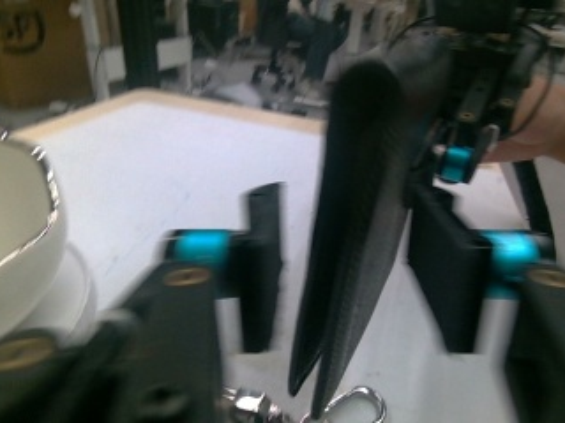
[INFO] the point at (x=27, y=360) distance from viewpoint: 5.6 centimetres.
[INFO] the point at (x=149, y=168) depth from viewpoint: 39.0 centimetres.
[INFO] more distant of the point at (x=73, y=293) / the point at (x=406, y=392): The point at (x=73, y=293).
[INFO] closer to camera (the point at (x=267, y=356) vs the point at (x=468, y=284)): The point at (x=468, y=284).
